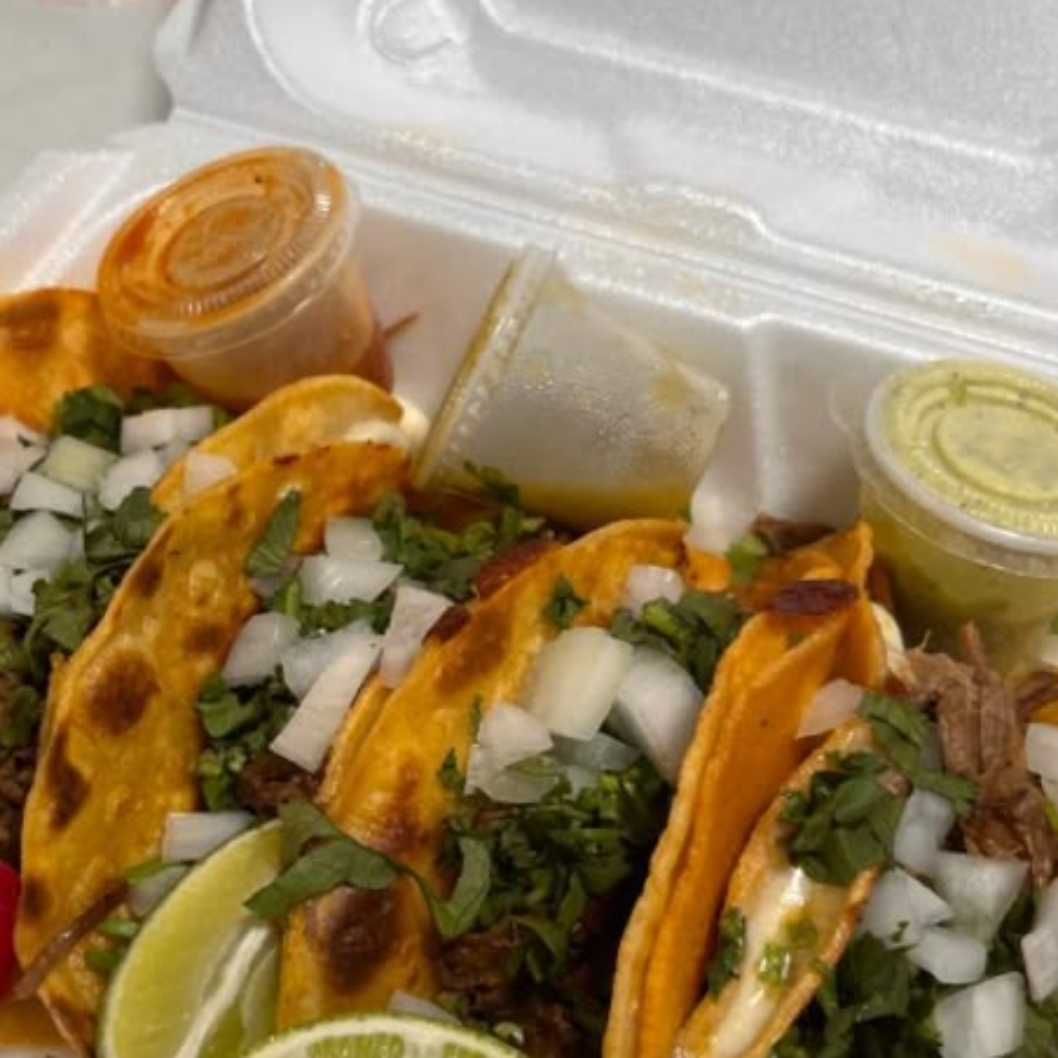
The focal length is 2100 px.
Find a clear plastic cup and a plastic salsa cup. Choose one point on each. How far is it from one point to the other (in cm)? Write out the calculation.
Clear plastic cup: pixel (574, 406), depth: about 33.3 cm
Plastic salsa cup: pixel (995, 497), depth: about 30.8 cm
Difference across the image: about 6.2 cm
Depth difference = 33.3 - 30.8 = 2.5 cm
Distance = sqrt(difference across the image^2 + depth difference^2) = sqrt(6.2^2 + 2.5^2) = 6.7 cm
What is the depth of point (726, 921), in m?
0.260
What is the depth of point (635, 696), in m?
0.286
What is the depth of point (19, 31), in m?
0.486
